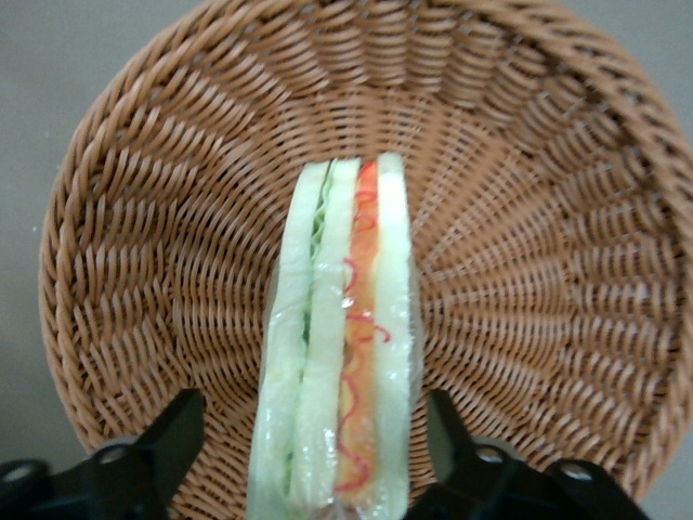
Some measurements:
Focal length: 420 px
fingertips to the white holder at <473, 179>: White holder not found.
